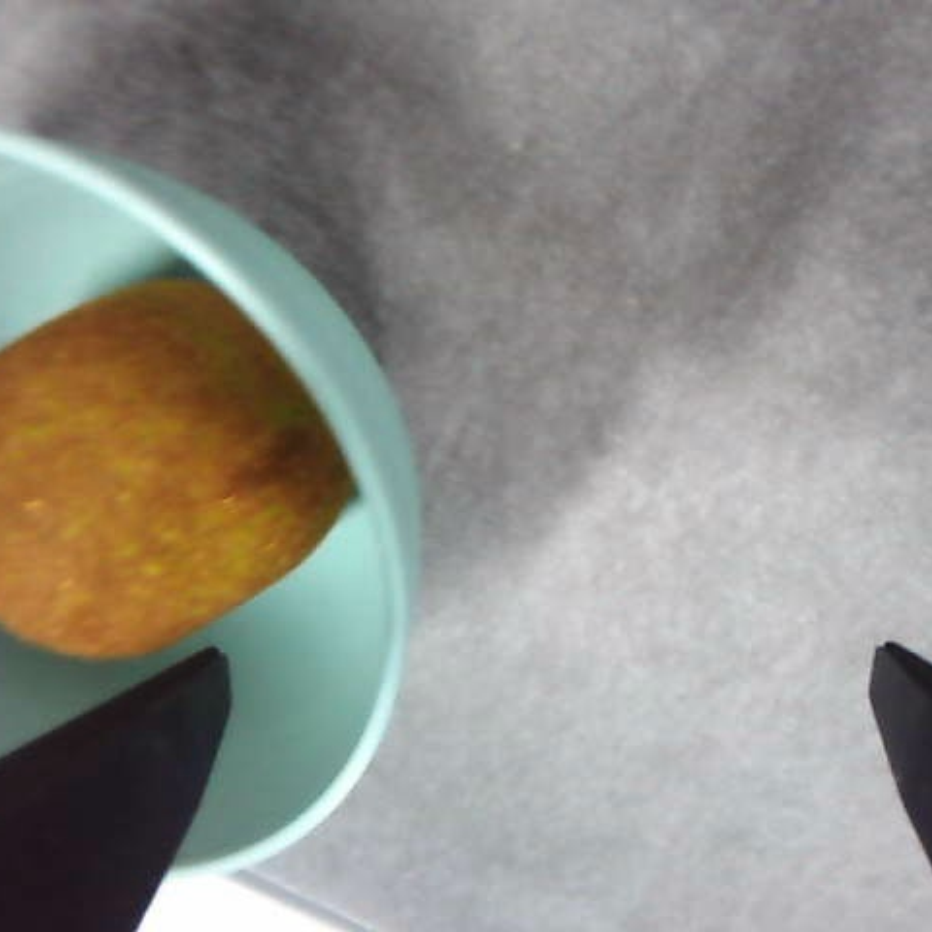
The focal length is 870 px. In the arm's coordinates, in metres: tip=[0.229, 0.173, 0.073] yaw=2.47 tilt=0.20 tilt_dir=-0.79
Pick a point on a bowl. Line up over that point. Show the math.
Bowl: at (32, 224)
Going straight down, the gripper lands at: (605, 528)
Error right in the picture ≈ -0.091 m
Error up in the picture ≈ 0.057 m
Picture right, in the arm's axes = (cos(yaw), sin(yaw)) = (cos(2.47), sin(2.47)) = (-0.783, 0.622)
Picture up, in the arm's axes = (-sin(yaw), cos(yaw)) = (-0.622, -0.783)
Move = error right × picture right + error up × picture up = -0.091 × (-0.783, 0.622) + 0.057 × (-0.622, -0.783) = (0.036, -0.101) m
New position = tip + move = (0.229, 0.173) + (0.036, -0.101) = (0.265, 0.072) m
Length of the move = √(0.036² + (-0.101)²) = 0.107 m
Already lined up (within 0.02 m)? 0.107 ≥ 0.02, so no
